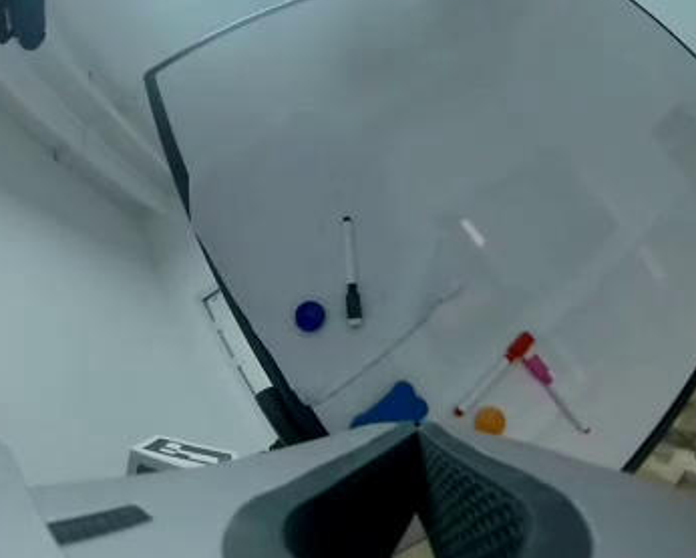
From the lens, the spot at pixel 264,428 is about 2.276 m away.
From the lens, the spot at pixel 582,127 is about 0.337 m away.
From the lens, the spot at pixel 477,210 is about 0.318 m away.
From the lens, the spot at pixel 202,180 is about 0.354 m away.
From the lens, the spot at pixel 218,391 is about 2.377 m away.
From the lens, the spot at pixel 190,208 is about 0.346 m away.
